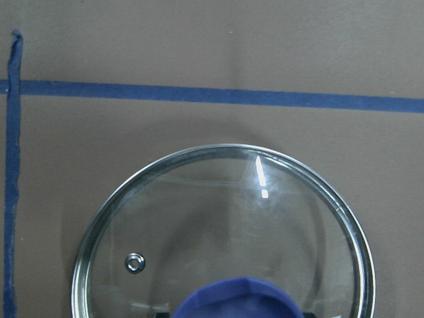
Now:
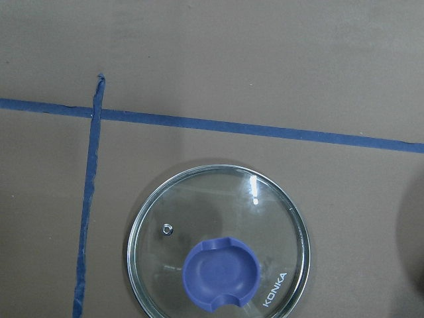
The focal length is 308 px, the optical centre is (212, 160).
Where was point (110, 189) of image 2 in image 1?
[42, 194]
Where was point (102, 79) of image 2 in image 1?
[18, 37]
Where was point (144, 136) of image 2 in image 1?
[84, 116]
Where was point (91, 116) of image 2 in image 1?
[6, 91]
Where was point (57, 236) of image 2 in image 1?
out of view
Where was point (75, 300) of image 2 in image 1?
out of view
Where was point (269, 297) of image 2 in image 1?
out of view
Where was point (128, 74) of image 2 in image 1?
[55, 28]
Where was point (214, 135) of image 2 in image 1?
[184, 108]
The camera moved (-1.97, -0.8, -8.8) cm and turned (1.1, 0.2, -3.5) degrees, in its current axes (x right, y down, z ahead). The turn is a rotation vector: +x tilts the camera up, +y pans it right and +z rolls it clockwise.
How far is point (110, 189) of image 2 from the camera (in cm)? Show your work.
Match in image 1: (42, 194)
Lens distortion: small
With the camera's turn undone = (42, 194) rotated by (-1.1, -0.2, 3.5) degrees = (38, 190)
Disparity in x = 38 - 110 = -72 px
Pixels from centre = 38 - 212 = -174 px
Depth = (focal length * move right - pixels from centre * move ahead) / disparity = (308 * (-1.97) - (-174) * (-8.8)) / (-72) = (-606.76 - 1531.2) / (-72) = -2137.96 / (-72) = 29.7 cm
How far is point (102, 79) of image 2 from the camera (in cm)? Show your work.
Match in image 1: (18, 37)
Lens distortion: small
With the camera's turn undone = (18, 37) rotated by (-1.1, -0.2, 3.5) degrees = (26, 32)
Disparity in x = 26 - 102 = -76 px
Pixels from centre = 26 - 212 = -186 px
Depth = (focal length * move right - pixels from centre * move ahead) / disparity = (308 * (-1.97) - (-186) * (-8.8)) / (-76) = (-606.76 - 1636.8) / (-76) = -2243.56 / (-76) = 29.5 cm
